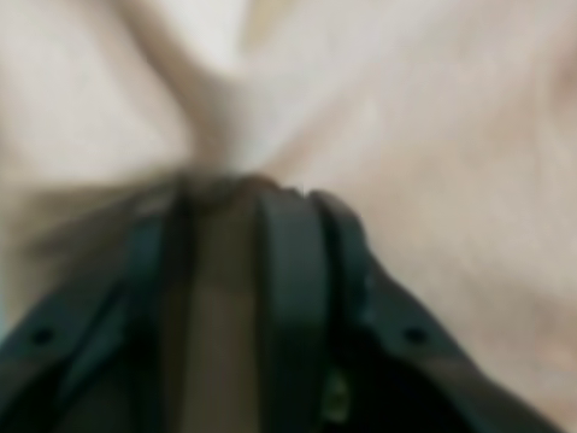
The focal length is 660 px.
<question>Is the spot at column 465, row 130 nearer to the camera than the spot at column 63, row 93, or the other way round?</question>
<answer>spot at column 63, row 93</answer>
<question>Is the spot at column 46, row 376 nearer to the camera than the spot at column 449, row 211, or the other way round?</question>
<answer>spot at column 46, row 376</answer>
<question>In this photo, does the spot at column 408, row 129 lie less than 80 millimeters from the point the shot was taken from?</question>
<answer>no</answer>
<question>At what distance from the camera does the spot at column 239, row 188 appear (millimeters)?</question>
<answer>114</answer>
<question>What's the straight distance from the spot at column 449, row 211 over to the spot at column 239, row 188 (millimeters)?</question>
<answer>43</answer>
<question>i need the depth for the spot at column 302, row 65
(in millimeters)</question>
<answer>115</answer>
